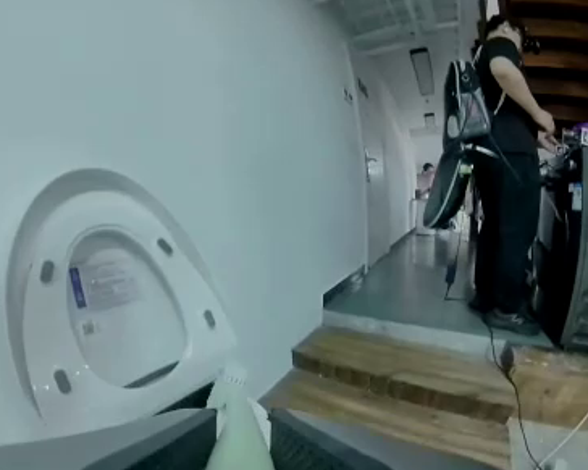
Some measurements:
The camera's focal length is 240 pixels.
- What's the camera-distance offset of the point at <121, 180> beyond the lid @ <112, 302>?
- approx. 62 millimeters
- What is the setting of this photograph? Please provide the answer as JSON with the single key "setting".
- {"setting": "an indoor area with a pale wall, wooden steps and a corridor"}
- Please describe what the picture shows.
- The picture shows a raised white toilet seat beside a pale wall on the left, a brush-like pale green object between dark gripper jaws at the bottom, and a person in dark clothing with a backpack standing above wooden steps on the right.
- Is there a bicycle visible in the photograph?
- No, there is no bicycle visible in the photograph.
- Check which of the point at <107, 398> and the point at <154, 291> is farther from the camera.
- the point at <154, 291>
